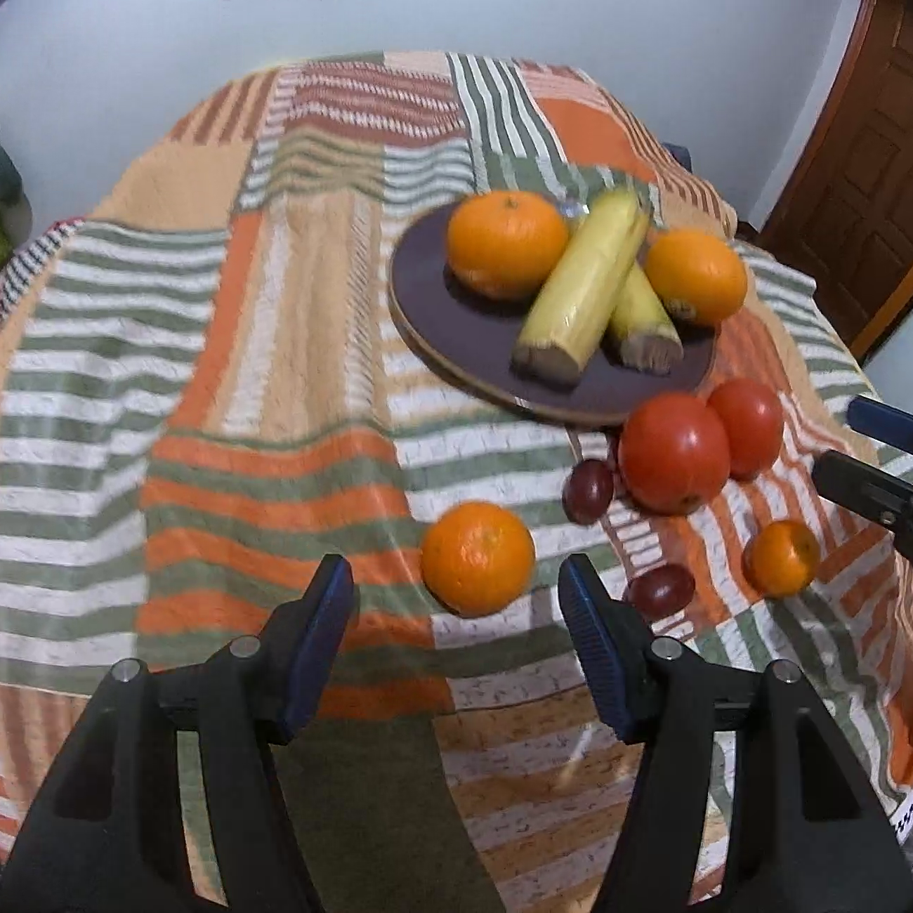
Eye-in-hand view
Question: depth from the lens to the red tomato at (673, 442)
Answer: about 0.144 m

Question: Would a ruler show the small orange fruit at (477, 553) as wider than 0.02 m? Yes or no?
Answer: yes

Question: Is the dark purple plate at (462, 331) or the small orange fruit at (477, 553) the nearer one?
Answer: the small orange fruit

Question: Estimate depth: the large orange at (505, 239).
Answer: about 0.190 m

